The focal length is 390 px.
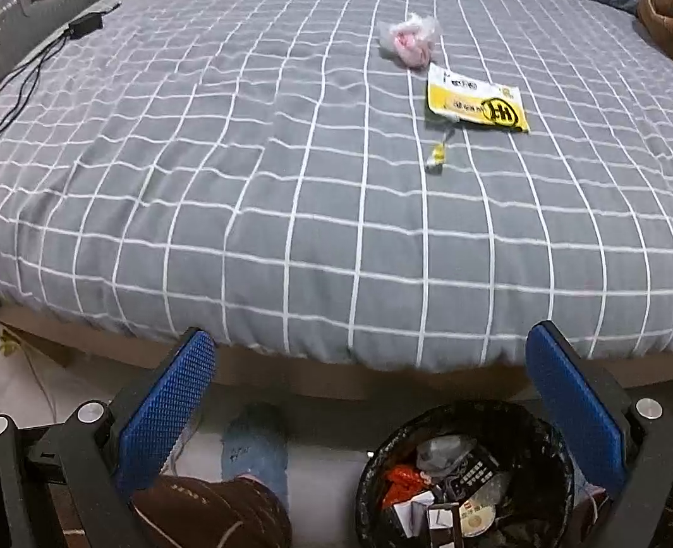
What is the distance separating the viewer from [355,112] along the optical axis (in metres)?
0.346

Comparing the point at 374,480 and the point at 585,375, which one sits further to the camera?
the point at 374,480

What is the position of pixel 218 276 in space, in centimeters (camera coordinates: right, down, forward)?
(-8.5, 0.3, 27.4)

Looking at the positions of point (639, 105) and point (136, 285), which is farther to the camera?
point (639, 105)

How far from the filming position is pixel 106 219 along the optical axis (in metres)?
0.285

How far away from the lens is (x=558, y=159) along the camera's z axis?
31.7 cm

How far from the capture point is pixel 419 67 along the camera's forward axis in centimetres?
39.7

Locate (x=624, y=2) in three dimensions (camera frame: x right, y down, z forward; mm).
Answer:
(776, -711, 637)

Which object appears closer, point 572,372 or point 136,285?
point 572,372

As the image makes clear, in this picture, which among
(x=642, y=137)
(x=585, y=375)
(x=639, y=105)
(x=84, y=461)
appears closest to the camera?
(x=84, y=461)

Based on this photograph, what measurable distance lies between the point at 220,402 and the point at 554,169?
2.255 feet

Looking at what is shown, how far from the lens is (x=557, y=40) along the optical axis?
19.18 inches

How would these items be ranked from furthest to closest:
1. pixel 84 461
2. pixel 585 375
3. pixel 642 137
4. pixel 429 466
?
pixel 429 466 → pixel 642 137 → pixel 585 375 → pixel 84 461

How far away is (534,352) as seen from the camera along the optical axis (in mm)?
107

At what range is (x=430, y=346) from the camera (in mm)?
267

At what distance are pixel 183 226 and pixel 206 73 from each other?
22.9cm

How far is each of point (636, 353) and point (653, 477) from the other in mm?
302

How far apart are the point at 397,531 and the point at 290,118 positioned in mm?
621

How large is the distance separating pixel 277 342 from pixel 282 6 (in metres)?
0.543

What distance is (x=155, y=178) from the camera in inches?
11.96

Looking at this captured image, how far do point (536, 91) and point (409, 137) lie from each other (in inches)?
7.90

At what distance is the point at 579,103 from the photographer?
1.219ft

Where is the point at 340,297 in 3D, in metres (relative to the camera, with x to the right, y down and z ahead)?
(0.003, 0.016, 0.267)
